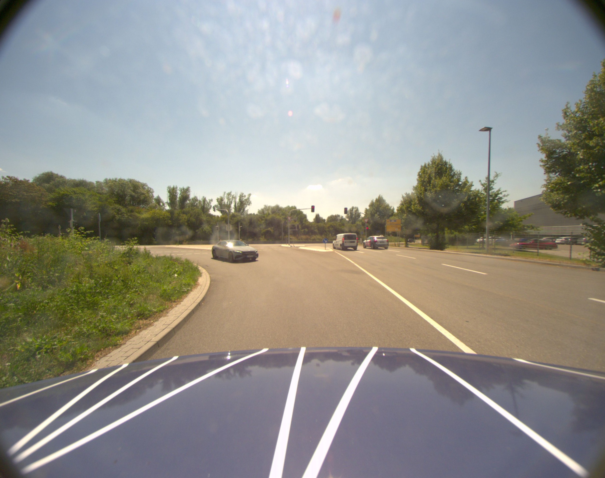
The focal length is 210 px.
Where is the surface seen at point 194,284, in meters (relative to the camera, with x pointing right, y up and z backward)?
(-3.91, -1.54, -7.58)

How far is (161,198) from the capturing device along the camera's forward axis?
55.1 m

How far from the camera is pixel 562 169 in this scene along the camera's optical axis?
882 centimetres

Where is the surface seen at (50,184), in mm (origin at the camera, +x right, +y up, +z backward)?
(-58623, 13059, -49165)

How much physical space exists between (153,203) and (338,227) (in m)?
54.8

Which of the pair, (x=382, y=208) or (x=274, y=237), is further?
(x=274, y=237)

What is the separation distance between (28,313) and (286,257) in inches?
567

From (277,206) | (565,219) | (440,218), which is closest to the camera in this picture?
(565,219)

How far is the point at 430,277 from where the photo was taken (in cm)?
803

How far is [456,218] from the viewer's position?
65.1 ft

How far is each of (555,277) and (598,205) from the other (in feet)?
13.0

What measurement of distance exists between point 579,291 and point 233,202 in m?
68.6

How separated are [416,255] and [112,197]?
2351 inches

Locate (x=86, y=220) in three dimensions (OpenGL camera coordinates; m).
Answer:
(-37.66, 3.65, -36.89)

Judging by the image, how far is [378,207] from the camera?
48.8 m

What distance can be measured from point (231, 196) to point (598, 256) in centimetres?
6820

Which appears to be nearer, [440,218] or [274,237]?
[440,218]

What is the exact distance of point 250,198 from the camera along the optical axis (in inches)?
2557

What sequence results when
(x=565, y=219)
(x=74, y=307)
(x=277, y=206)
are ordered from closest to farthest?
(x=74, y=307)
(x=565, y=219)
(x=277, y=206)

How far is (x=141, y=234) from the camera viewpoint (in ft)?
139

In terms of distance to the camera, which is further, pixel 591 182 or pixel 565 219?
pixel 565 219

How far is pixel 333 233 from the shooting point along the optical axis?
75353mm

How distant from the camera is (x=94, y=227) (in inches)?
1482
